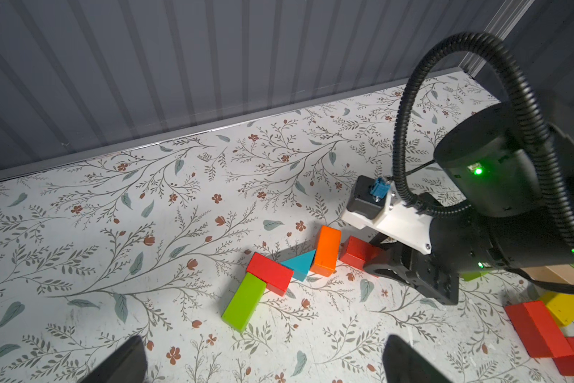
gap fingertips the green brick near [238, 314] ... 8.2 inches
camera depth of the orange block near [329, 235] ... 13.8 inches
